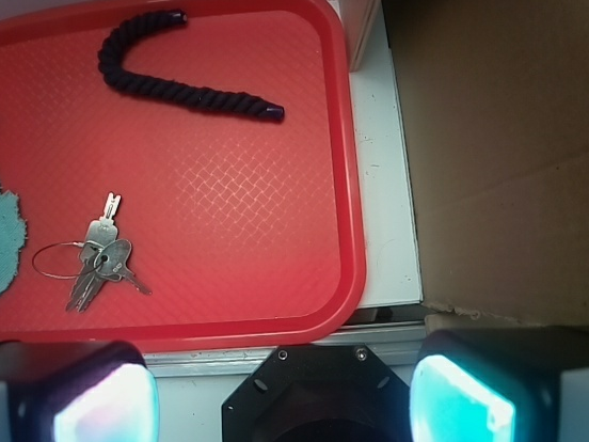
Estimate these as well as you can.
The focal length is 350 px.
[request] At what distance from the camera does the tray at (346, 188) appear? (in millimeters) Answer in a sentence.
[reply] The depth of the tray at (346, 188) is 323 mm.
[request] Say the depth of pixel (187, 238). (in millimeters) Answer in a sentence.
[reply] Measured from the camera, pixel (187, 238) is 318 mm away.
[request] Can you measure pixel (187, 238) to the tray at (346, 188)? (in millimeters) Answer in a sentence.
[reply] The direct distance between pixel (187, 238) and the tray at (346, 188) works out to 152 mm.
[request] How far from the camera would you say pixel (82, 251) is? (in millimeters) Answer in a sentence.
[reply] The range from the camera to pixel (82, 251) is 307 mm.
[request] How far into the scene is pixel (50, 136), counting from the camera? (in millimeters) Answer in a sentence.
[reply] By my estimate, pixel (50, 136) is 322 mm from the camera.
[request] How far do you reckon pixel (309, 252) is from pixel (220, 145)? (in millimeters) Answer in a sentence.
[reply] In the real scene, pixel (309, 252) and pixel (220, 145) are separated by 130 mm, point to point.
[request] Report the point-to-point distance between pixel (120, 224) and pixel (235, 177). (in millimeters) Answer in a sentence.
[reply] The segment joining pixel (120, 224) and pixel (235, 177) has a length of 116 mm.
